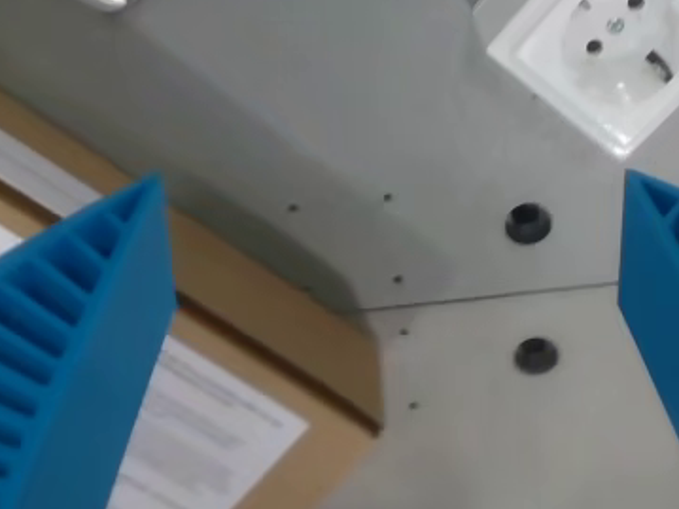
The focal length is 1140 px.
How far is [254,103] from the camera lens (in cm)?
41.6

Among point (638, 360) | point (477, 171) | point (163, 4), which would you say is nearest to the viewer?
point (163, 4)

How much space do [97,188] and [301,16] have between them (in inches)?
3.71

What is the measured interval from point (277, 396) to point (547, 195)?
0.13 meters

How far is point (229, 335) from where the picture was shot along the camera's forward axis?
1.299 feet

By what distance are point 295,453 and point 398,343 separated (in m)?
0.07

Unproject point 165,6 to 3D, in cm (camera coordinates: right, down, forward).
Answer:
(-6.1, -8.7, 40.0)

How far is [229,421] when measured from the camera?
16.16 inches

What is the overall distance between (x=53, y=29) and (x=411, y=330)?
0.588 ft

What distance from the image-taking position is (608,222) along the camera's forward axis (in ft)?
1.43

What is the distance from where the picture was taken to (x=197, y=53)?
0.41 meters

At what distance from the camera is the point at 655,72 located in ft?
1.19

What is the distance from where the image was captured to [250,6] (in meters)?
0.40

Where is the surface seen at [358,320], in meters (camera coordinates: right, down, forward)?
(0.008, 0.027, 0.461)

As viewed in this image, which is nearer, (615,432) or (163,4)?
(163,4)

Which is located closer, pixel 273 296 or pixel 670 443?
pixel 273 296

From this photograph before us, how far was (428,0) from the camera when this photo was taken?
0.40m

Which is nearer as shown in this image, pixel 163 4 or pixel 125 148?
pixel 163 4

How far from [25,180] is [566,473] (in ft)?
0.85

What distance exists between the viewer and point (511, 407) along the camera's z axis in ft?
1.57

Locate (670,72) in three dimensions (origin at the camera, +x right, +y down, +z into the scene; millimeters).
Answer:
(105, -57, 356)

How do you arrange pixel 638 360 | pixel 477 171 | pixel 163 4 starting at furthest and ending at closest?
1. pixel 638 360
2. pixel 477 171
3. pixel 163 4

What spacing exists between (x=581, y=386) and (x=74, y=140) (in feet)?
0.74
